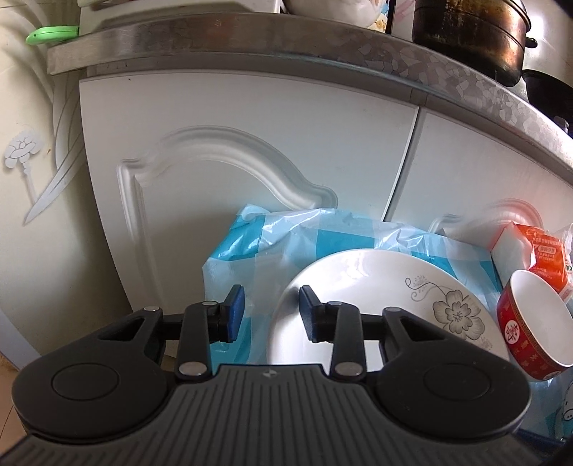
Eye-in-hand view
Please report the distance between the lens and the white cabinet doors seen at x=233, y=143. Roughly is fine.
Around 26 cm
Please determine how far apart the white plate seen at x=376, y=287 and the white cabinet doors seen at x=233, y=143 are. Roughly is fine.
Around 19 cm
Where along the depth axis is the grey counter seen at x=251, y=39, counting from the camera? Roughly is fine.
Around 19 cm
